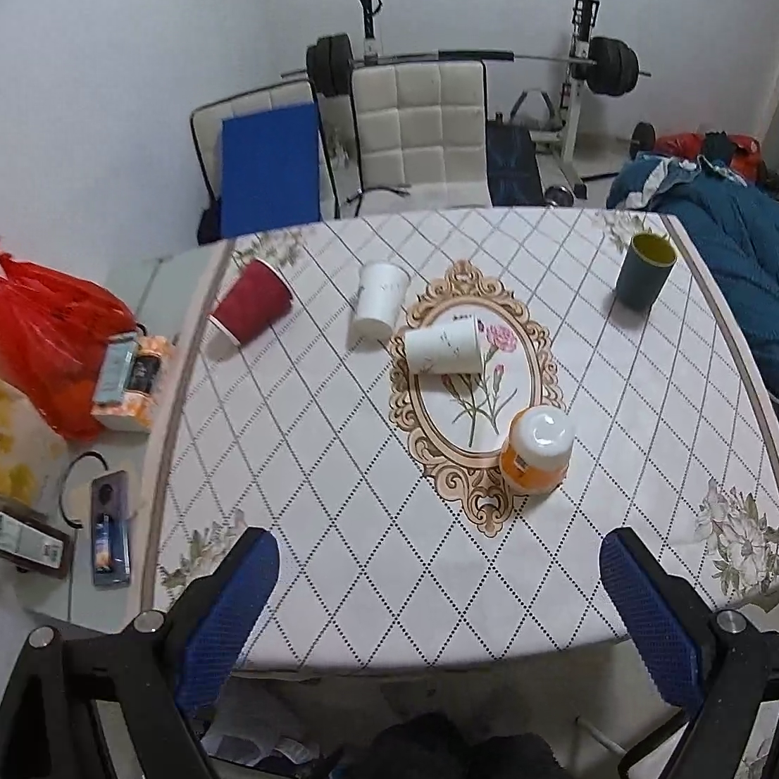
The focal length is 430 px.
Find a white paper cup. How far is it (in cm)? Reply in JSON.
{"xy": [441, 348], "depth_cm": 49.3}
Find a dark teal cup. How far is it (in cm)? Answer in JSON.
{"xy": [644, 270], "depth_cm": 51.6}
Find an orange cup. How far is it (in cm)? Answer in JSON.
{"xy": [537, 450], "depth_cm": 39.7}
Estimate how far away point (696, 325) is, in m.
0.58
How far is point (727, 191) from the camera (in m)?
1.29
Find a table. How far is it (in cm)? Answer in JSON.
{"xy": [575, 565], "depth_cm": 42.1}
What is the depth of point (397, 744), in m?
0.57
